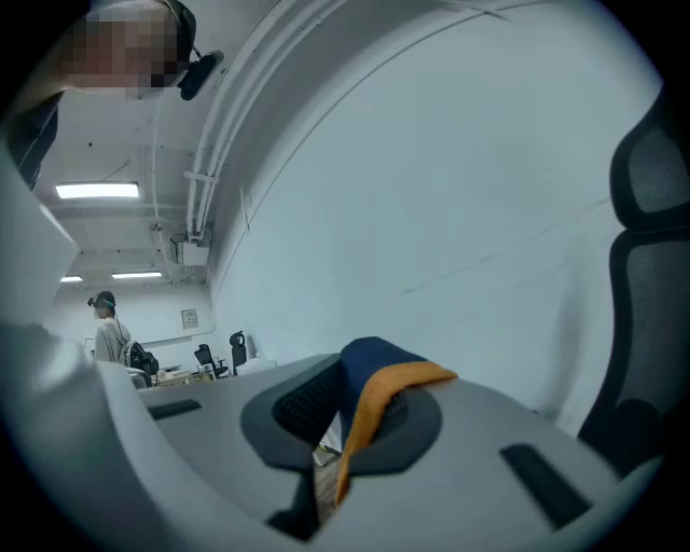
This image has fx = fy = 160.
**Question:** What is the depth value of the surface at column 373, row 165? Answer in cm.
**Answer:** 58.0

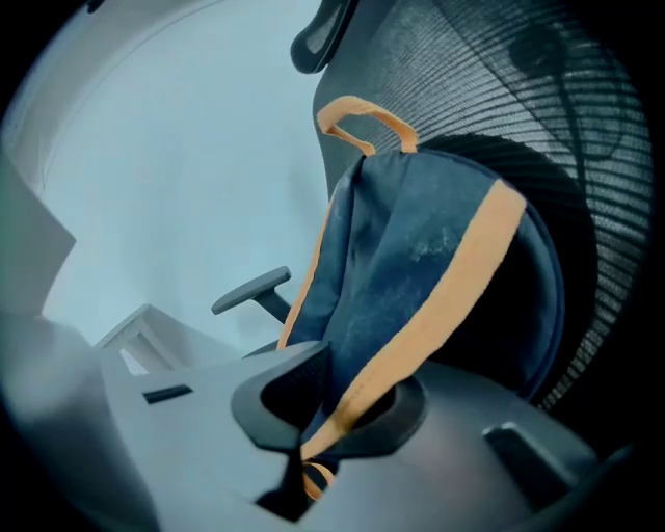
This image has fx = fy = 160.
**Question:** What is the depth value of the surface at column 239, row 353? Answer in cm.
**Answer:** 57.7

